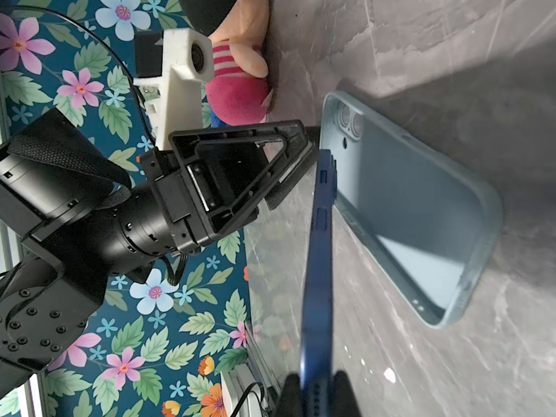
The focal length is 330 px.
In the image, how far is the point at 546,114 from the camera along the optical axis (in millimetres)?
102

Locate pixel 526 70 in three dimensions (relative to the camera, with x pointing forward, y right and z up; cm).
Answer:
(10.7, 8.8, 4.6)

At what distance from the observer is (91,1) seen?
24.88 inches

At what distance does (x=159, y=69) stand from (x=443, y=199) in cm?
19.6

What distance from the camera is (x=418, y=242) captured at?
17.2cm

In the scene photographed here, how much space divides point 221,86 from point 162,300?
1.647ft

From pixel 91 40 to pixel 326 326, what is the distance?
72.8cm

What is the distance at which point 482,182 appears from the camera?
0.129 meters

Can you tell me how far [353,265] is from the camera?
0.245 metres

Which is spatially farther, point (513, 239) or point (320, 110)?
point (320, 110)

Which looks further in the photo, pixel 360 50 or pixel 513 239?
pixel 360 50

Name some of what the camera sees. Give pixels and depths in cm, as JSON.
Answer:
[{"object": "phone case", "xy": [409, 220], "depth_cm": 17.7}]

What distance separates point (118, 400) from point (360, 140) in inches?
29.54

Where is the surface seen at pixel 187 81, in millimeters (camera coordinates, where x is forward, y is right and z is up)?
(240, -62, 84)

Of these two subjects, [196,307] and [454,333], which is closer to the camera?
[454,333]

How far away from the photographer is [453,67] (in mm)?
136

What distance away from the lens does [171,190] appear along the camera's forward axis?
0.207 metres

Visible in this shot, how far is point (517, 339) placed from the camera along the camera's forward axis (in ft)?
0.401
